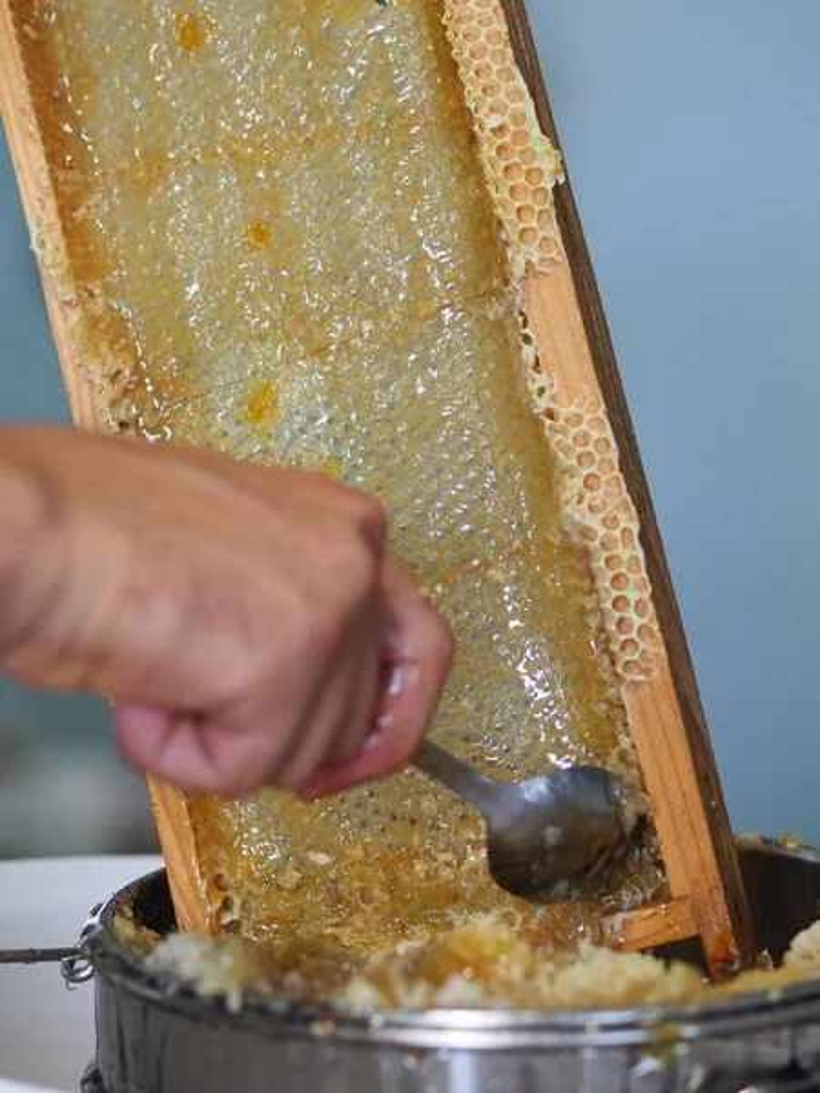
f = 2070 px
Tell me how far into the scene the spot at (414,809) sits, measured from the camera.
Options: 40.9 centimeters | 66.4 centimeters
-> 66.4 centimeters
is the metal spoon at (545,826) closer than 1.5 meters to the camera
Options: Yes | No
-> Yes
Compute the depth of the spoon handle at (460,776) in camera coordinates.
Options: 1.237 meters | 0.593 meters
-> 0.593 meters
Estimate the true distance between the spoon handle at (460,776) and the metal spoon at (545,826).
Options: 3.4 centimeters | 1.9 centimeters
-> 3.4 centimeters
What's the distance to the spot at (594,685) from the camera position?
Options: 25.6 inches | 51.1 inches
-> 25.6 inches
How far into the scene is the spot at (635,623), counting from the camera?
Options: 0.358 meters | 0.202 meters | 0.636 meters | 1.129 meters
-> 0.636 meters
